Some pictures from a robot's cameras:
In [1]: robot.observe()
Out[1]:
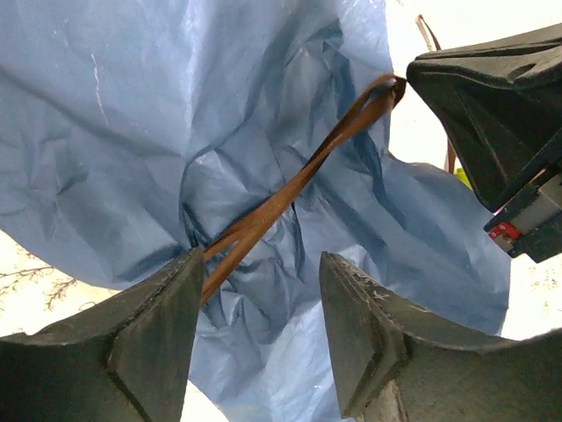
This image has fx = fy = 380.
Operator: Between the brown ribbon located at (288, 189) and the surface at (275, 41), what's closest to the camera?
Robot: The surface at (275, 41)
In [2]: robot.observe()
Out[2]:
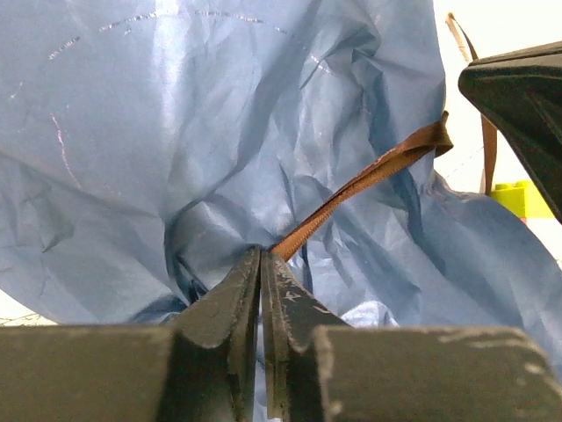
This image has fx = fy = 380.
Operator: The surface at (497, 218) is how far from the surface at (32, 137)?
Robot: 168 mm
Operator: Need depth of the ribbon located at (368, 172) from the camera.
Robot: 161 mm
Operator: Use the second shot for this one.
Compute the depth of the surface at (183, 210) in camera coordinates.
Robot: 128 mm
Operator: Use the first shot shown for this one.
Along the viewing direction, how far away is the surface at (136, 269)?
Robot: 161 mm
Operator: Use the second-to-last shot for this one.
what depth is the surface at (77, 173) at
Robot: 146 mm
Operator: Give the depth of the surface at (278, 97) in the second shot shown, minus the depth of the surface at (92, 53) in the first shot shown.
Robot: 30 mm
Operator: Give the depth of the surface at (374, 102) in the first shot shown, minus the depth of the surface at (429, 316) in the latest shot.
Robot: 29 mm
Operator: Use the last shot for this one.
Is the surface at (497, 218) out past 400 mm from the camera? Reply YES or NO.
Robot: NO
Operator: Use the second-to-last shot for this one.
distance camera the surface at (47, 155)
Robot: 139 mm
